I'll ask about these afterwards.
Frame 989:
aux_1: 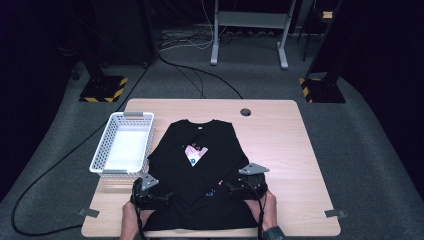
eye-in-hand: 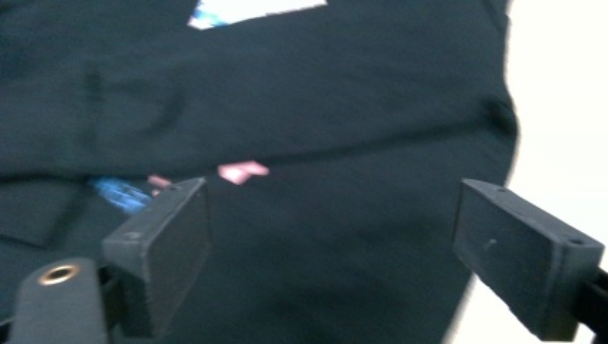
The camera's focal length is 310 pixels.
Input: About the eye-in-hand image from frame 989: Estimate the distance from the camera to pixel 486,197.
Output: about 8.0 cm
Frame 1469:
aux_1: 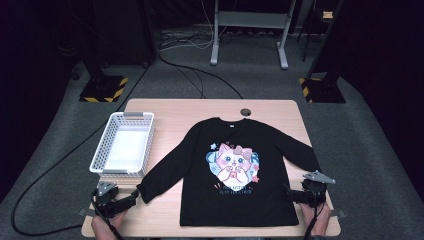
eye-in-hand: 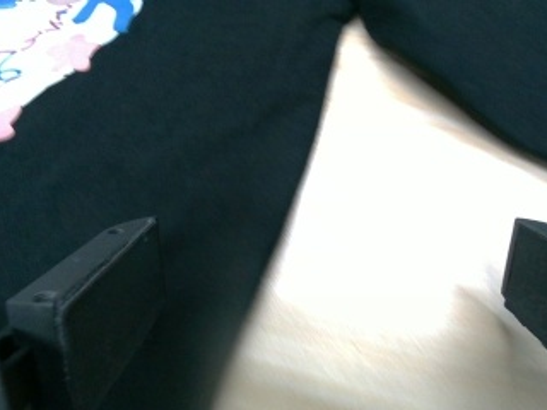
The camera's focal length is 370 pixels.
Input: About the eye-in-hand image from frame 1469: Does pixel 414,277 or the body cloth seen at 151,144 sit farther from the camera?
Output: the body cloth seen at 151,144
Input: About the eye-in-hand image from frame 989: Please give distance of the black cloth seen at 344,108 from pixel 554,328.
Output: about 13.3 cm
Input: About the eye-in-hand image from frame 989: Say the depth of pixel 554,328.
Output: about 6.5 cm
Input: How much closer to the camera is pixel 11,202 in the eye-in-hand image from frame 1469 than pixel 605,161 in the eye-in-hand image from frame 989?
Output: 3.1 cm
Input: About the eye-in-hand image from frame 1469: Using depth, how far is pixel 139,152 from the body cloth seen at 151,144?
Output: about 0.5 cm
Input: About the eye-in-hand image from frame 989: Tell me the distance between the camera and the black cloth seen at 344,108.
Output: about 17.5 cm
